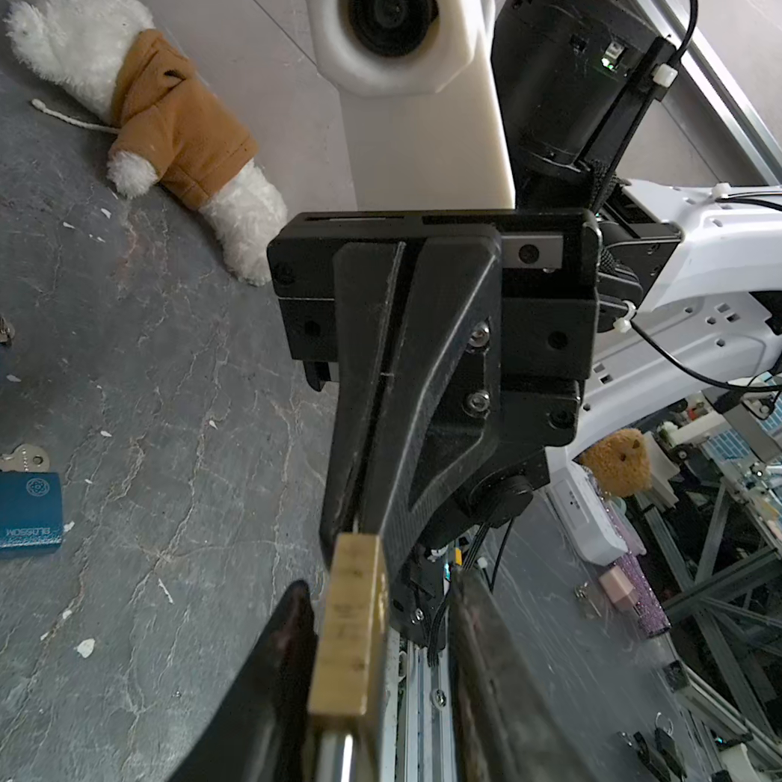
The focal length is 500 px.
Prompt: Which way should the small key near (29, 457) slide to reach the farther side edge of the photo, left or right?
Response: right

Prompt: Which answer, right or left, is the mistaken side of the gripper where the small key near (29, 457) sits in the camera view?
Response: right

